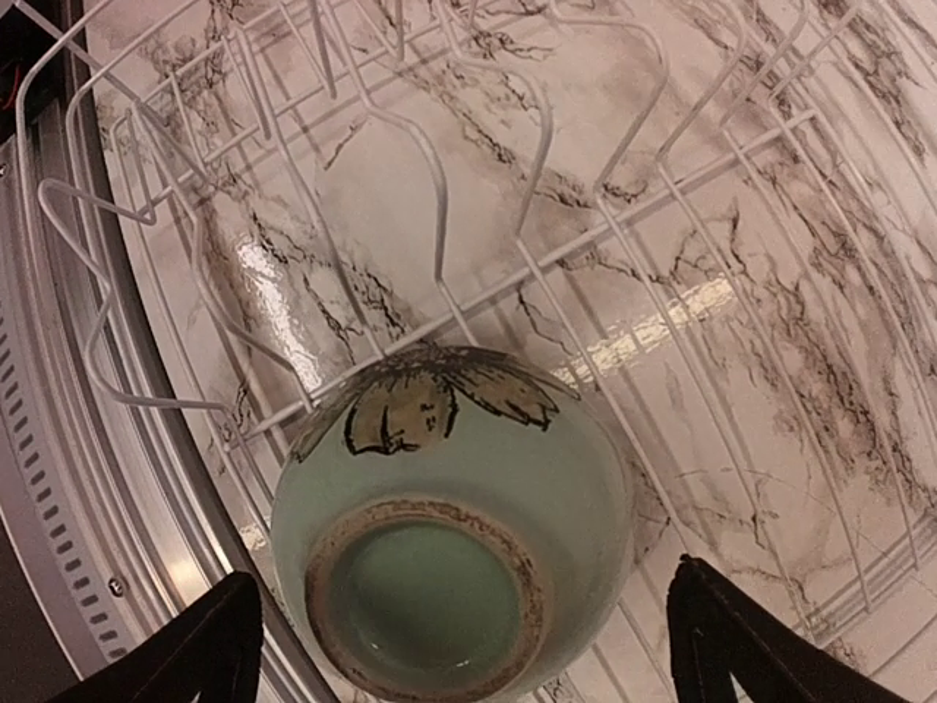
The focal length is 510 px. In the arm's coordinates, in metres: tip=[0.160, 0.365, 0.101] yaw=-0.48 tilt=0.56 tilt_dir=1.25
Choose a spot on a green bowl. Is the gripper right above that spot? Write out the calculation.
Green bowl: at (454, 508)
Spot straight below the gripper: (462, 602)
Offset right in the image ~ -0.001 m
Offset up in the image ~ 0.020 m
Image right, in the arm's axes = (cos(yaw), sin(yaw)) = (cos(-0.48), sin(-0.48)) = (0.887, -0.462)
Image up, in the arm's axes = (-sin(yaw), cos(yaw)) = (0.462, 0.887)
Move = offset right * image right + offset up * image up = -0.001 * (0.887, -0.462) + 0.020 * (0.462, 0.887) = (0.008, 0.018) m
New position = tip + move = (0.160, 0.365) + (0.008, 0.018) = (0.168, 0.383) m
Length of the move = sqrt(0.008**2 + 0.018**2) = 0.01970 m
Lined up (within 0.02 m)? 0.01970 < 0.02, so yes
